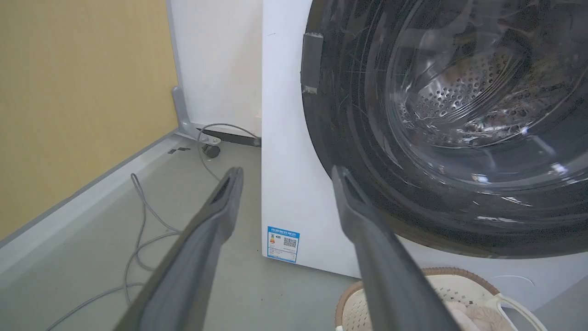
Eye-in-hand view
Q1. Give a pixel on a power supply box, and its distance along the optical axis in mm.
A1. I don't see a power supply box.

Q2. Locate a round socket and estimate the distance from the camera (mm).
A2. This photo doesn't show any round socket.

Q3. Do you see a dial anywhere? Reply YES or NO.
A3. NO

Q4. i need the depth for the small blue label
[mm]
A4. Estimated at 477 mm.

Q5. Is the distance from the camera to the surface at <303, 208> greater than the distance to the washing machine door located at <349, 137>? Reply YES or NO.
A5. YES

